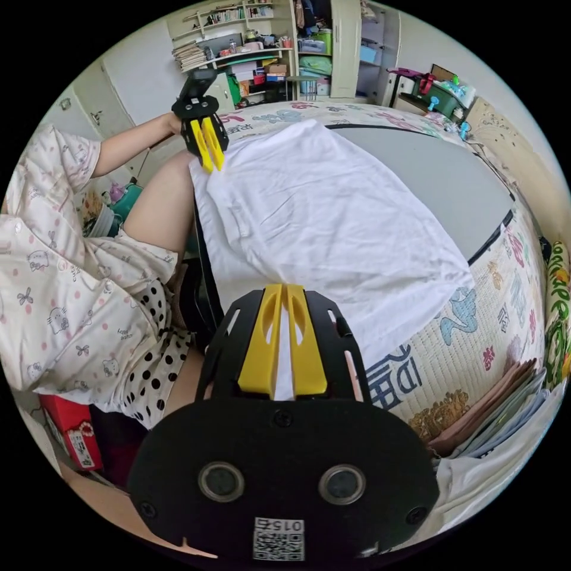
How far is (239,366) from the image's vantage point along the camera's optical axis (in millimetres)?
65

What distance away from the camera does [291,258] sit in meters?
0.236

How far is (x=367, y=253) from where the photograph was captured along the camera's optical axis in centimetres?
22.8

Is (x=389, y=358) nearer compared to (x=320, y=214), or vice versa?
(x=389, y=358)

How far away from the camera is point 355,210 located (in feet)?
0.825

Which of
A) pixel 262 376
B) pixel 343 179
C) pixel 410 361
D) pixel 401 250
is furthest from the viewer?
pixel 343 179

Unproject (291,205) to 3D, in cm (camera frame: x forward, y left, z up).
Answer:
(26.4, -1.2, 14.3)

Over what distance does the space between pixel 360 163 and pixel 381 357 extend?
0.388 m

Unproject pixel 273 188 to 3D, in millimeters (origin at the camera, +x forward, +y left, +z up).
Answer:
(280, 19, 188)

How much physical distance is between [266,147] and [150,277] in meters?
0.427

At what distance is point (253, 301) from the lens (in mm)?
101

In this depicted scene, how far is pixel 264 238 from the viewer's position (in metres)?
0.248

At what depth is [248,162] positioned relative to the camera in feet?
1.038

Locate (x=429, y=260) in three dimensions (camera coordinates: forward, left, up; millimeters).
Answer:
(214, -245, 49)

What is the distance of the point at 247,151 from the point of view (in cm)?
33.4

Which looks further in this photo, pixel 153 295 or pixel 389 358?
pixel 153 295

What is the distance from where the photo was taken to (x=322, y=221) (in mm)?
249

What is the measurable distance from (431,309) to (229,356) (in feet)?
0.954

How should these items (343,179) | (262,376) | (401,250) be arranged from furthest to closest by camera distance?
(343,179), (401,250), (262,376)

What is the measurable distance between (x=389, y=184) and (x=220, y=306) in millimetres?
396

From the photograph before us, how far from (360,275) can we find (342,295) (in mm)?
41

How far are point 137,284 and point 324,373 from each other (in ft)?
1.256
